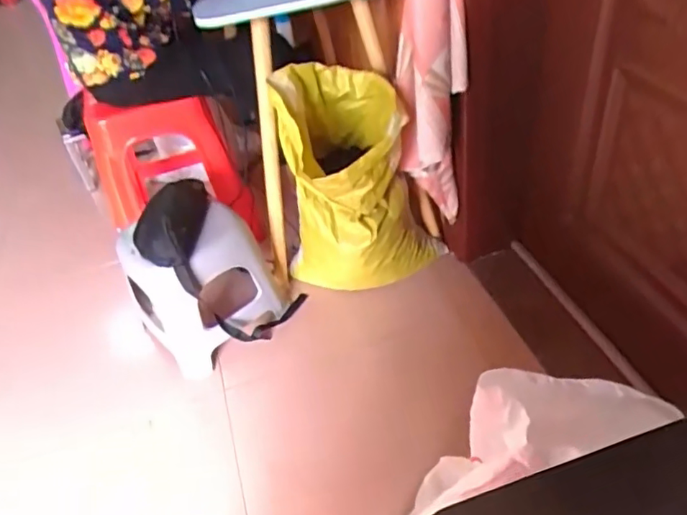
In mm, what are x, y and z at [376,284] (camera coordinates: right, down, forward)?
(90, 73, 1501)

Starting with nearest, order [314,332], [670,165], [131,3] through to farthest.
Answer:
[670,165] < [131,3] < [314,332]

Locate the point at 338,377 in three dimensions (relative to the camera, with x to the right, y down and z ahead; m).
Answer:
(-0.012, 0.301, 1.401)

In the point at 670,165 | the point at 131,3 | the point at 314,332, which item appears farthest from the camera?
the point at 314,332

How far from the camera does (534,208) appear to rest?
4.838ft

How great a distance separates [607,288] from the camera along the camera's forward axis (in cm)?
150.4

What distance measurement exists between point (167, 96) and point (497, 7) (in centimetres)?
79.3

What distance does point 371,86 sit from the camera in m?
1.289

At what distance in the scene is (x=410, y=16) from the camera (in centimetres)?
105.7

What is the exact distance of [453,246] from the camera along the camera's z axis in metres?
1.628

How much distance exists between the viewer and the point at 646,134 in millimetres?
1004

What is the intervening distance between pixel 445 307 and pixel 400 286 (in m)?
0.134

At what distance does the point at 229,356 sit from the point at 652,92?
1054 millimetres

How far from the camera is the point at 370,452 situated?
54.22 inches

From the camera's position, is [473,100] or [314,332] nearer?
[473,100]

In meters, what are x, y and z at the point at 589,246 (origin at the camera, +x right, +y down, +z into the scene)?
(0.670, -0.030, 1.498)

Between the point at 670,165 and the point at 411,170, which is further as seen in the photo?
the point at 411,170

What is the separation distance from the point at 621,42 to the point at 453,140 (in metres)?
0.438

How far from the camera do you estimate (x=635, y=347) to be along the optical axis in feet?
4.861

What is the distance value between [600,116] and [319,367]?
2.807 ft

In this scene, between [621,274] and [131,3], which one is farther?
[621,274]

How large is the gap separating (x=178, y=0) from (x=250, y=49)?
0.587 ft

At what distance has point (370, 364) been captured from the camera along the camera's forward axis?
1405 millimetres
